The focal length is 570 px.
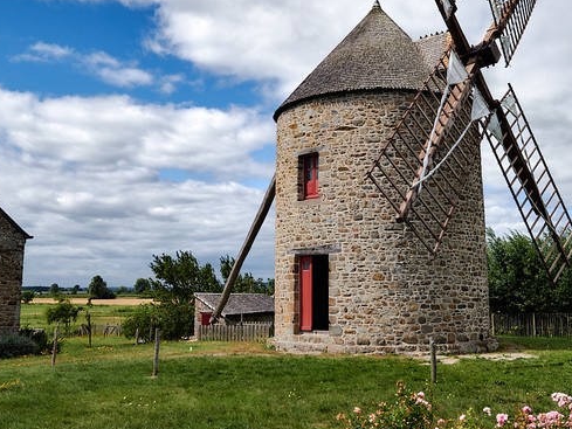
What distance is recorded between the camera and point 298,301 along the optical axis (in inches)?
680

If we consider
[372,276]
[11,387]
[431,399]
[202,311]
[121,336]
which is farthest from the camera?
[121,336]

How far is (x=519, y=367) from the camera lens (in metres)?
12.6

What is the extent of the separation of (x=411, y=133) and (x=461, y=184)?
2.10 m

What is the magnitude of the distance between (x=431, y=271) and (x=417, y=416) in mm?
10987

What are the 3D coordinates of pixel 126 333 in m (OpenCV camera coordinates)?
(-7.45, 5.65, 28.67)

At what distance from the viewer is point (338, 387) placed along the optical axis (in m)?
10.9

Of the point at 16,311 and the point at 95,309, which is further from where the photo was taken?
the point at 95,309

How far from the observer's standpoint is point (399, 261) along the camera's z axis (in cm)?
1545

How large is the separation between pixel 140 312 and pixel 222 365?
52.9 feet

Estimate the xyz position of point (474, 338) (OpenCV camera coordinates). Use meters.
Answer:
(5.46, 3.59, 16.17)

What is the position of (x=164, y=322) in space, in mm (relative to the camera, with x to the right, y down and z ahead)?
(-5717, 5129, 28609)

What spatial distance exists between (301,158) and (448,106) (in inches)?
185

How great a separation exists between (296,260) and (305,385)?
251 inches

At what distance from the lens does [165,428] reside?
886cm

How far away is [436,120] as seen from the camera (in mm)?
15243

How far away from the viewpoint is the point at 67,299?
29752 mm

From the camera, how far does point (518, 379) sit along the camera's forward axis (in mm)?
11023

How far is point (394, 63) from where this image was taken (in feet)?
55.1

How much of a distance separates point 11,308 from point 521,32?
21192mm

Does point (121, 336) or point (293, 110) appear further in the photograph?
point (121, 336)

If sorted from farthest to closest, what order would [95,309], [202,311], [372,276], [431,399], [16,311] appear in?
[95,309]
[202,311]
[16,311]
[372,276]
[431,399]

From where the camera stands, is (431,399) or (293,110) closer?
(431,399)
